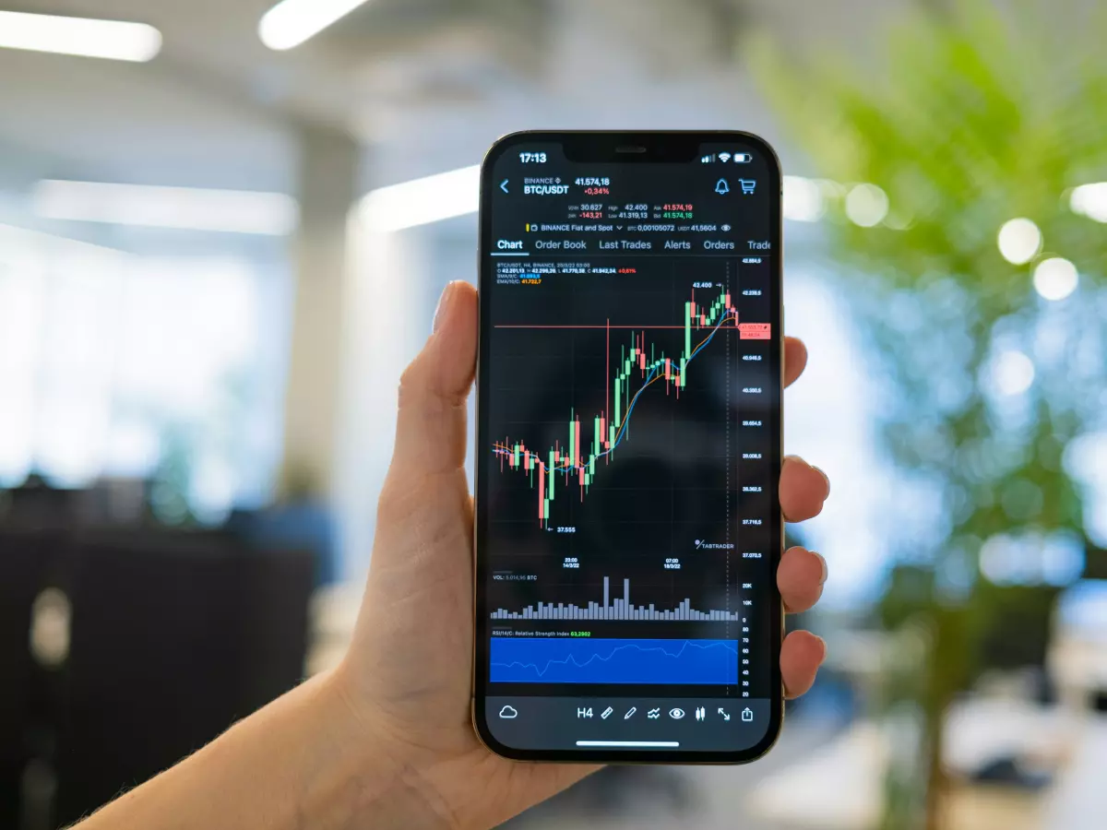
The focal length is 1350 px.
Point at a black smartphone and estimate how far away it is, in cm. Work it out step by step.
Position in the image: (627, 446)
Endpoints: (627, 760), (632, 136)
Size in pixels = √((632 - 627)² + (760 - 136)²) = 624 px
Physical size ≈ 16.0 cm
Distance from the camera = focal length · physical size / size in pixels = 1350 · 16.0 / 624 = 34.6 cm
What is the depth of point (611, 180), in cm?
35.4
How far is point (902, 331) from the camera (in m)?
0.51
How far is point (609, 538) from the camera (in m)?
0.34
